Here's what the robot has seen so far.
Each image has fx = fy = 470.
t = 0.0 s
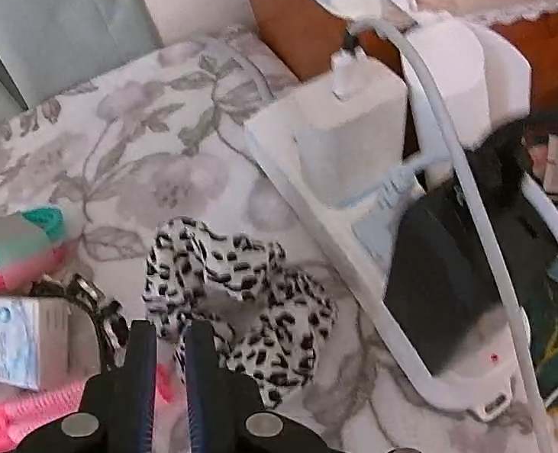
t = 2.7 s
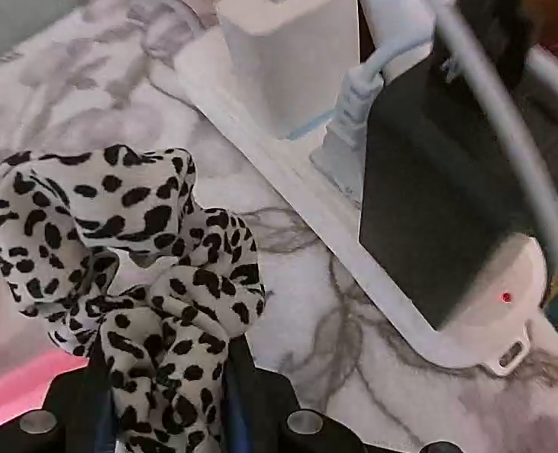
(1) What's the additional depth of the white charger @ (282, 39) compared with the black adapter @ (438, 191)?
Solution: 48 mm
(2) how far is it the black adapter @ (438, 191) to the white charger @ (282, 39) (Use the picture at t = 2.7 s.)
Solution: 76 mm
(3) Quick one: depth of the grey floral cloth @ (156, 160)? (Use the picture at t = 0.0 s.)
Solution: 303 mm
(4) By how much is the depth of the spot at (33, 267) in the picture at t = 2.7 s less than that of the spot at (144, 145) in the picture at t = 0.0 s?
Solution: 213 mm
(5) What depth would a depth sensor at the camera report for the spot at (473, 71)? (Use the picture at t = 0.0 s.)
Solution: 172 mm
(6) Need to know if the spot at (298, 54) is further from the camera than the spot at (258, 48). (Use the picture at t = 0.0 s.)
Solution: No
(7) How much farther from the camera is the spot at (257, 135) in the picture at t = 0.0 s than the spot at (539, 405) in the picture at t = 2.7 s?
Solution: 113 mm
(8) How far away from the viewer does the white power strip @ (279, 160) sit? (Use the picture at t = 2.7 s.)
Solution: 174 mm
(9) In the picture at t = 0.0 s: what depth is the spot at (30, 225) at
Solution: 248 mm
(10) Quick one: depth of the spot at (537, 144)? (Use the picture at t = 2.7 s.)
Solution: 80 mm
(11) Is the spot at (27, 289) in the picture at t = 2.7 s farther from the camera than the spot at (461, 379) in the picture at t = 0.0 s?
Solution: No
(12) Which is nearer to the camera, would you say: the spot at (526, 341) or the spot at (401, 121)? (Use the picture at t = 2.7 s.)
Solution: The spot at (401, 121)
